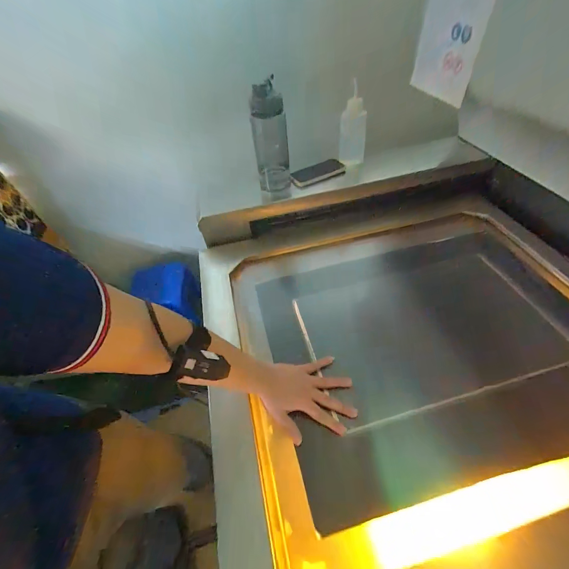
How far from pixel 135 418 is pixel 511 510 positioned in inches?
27.10

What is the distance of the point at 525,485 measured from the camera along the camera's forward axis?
17.01 inches

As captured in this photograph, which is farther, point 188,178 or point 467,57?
point 188,178

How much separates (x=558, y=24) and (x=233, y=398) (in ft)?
4.033

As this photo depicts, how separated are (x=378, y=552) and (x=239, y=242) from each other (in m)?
0.702

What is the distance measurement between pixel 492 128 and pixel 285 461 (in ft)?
3.881

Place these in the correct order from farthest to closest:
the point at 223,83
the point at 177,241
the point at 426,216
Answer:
the point at 177,241
the point at 426,216
the point at 223,83

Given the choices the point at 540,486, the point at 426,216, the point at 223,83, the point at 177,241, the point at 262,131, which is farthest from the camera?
the point at 177,241

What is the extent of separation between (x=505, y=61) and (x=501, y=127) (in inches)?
8.44

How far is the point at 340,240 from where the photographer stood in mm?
830

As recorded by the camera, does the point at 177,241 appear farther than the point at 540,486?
Yes

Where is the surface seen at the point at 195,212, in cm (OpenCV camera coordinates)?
(-28.1, -22.8, 90.6)

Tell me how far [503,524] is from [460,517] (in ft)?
0.181

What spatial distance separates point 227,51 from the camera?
0.494m

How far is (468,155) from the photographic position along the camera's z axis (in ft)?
3.449

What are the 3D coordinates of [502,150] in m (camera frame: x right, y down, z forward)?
(0.775, -0.480, 1.019)

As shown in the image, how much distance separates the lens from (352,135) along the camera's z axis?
2.709 feet

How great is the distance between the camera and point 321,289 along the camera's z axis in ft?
2.385

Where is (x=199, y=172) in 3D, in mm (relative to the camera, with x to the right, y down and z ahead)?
(-240, -317, 805)

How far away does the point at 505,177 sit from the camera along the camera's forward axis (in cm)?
77.7

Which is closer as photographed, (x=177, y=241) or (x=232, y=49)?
(x=232, y=49)

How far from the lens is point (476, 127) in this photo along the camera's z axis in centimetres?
97.2

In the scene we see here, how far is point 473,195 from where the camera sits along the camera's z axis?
814 millimetres
